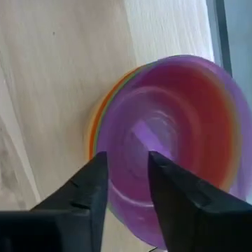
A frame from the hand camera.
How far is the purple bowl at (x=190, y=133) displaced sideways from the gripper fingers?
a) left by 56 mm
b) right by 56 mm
b

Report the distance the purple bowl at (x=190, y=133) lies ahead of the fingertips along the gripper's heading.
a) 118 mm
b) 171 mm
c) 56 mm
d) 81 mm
d

